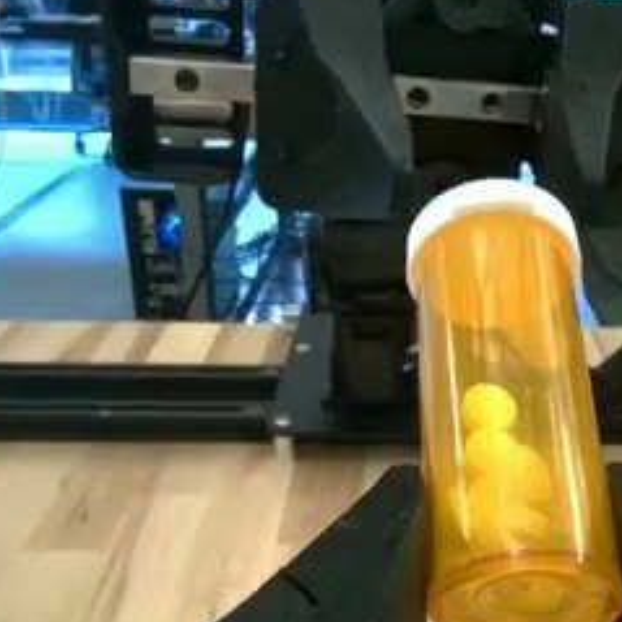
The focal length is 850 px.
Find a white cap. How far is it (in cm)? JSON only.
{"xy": [485, 196], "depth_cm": 12.0}
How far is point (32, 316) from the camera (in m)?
2.60
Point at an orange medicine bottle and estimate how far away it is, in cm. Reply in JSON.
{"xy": [524, 571], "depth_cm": 8.9}
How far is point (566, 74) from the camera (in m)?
0.20
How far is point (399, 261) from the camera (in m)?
0.48
